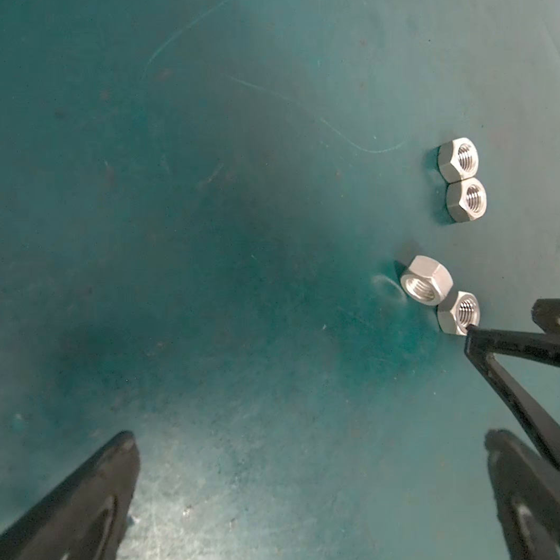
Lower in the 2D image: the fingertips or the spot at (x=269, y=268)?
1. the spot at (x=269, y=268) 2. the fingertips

2. the fingertips

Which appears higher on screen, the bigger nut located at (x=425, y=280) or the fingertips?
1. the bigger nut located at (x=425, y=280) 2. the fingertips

1. the bigger nut located at (x=425, y=280)

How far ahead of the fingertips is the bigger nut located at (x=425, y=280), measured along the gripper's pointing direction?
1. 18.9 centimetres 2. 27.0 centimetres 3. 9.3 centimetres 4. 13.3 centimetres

3. 9.3 centimetres

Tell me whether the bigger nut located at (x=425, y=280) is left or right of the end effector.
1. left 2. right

2. right

